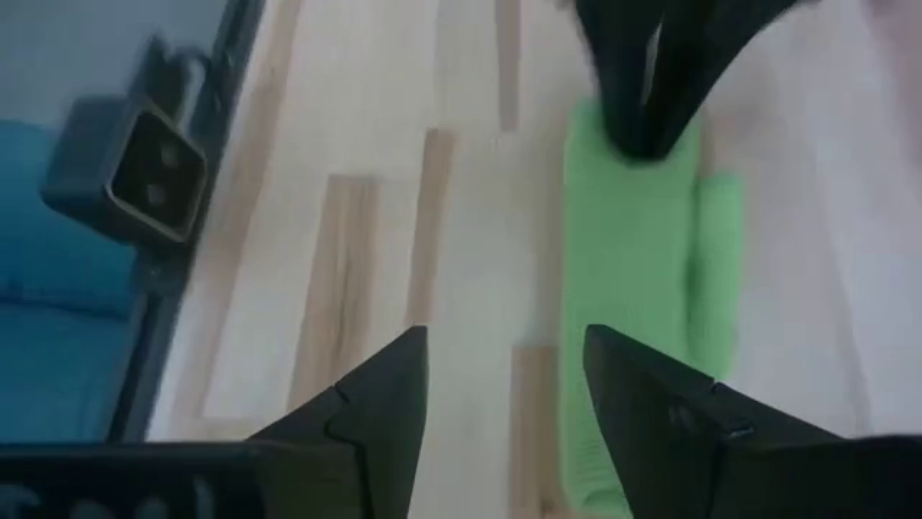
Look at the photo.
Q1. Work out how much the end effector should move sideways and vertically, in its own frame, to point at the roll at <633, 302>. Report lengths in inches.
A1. Right by 2.2 in, down by 0.9 in

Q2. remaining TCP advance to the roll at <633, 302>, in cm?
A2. 6.9 cm

